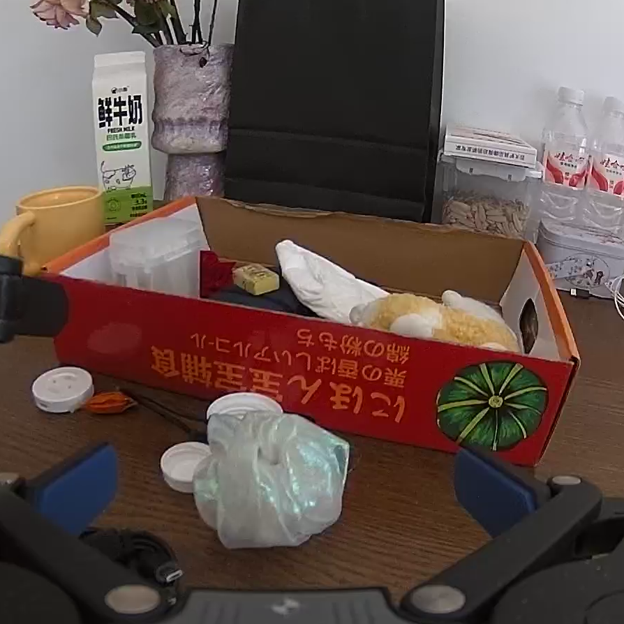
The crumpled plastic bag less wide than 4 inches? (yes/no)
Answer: yes
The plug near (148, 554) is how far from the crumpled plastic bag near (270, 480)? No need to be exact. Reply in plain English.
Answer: Straight-line distance, the crumpled plastic bag to the plug: 2 inches.
